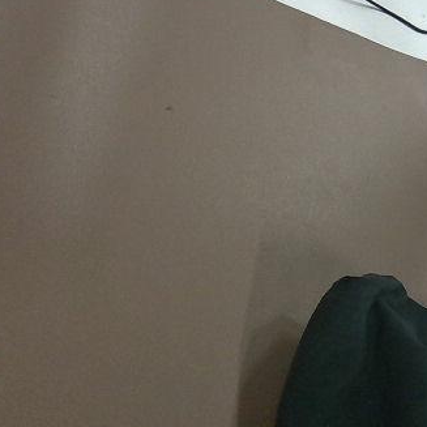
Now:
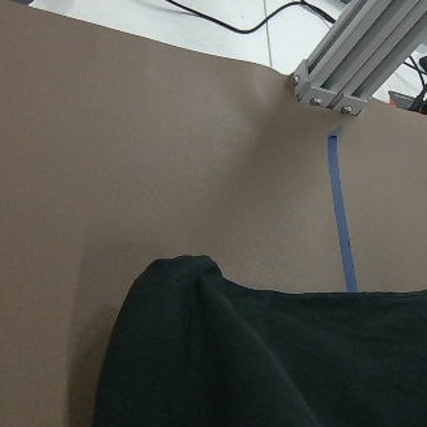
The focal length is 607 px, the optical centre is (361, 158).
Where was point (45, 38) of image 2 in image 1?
[264, 24]
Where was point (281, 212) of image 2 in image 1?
out of view
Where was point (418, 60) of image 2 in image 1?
out of view
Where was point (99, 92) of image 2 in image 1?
[311, 86]
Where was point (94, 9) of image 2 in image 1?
out of view
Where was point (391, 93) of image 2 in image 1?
out of view
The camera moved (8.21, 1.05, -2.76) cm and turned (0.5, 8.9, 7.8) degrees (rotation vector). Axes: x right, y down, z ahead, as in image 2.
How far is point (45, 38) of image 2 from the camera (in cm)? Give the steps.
In image 1: (264, 24)
Lens distortion: small
Without the rotation = (264, 24) rotated by (-0.5, -8.9, -7.8) degrees = (147, 46)
Disparity in x = 147 - 45 = 102 px
Pixels from centre = 147 - 361 = -214 px
Depth = (focal length · move right - pixels from centre · move ahead) / disparity = (607 · 8.21 - (-214) · (-2.76)) / 102 = (4983.47 - 590.64) / 102 = 4392.83 / 102 = 43.1 cm
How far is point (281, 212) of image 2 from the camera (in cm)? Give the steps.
In image 1: out of view, so can't triangulate
Depth ≈ 46.4 cm
